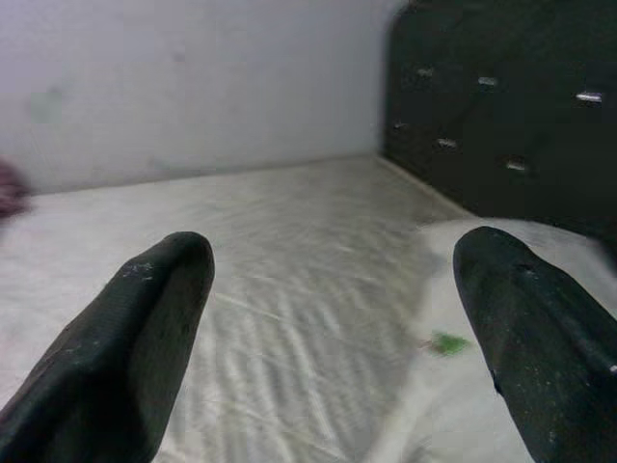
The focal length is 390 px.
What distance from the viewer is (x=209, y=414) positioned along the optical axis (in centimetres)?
54.9

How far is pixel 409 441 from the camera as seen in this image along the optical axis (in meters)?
0.403

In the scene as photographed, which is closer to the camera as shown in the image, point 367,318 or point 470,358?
point 470,358

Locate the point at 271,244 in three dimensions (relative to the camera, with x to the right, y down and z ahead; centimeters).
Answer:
(-9.3, 2.9, 94.1)

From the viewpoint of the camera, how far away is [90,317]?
0.209 feet

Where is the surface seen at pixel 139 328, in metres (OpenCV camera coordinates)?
(-0.027, 0.015, 0.063)

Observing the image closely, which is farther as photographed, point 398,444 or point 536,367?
point 398,444

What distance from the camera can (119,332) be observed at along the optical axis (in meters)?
0.061

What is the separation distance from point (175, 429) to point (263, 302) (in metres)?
0.280

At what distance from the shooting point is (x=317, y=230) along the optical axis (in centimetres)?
99.7

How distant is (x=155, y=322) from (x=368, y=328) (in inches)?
25.87

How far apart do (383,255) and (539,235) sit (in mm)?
324

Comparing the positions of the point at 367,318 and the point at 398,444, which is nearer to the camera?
the point at 398,444

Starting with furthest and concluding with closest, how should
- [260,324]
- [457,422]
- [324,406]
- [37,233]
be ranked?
[37,233] > [260,324] > [324,406] > [457,422]

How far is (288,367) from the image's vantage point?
618mm

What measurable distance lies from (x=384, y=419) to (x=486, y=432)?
177mm

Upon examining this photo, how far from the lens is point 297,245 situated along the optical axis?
0.934 metres

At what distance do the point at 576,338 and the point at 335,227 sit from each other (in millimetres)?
944

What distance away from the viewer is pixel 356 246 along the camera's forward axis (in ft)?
3.034

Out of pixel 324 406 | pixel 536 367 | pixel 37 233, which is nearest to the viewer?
pixel 536 367

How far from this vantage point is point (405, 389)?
0.454 m

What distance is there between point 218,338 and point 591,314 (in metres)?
0.670

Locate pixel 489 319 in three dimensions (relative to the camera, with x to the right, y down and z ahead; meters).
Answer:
(0.040, 0.019, 0.086)
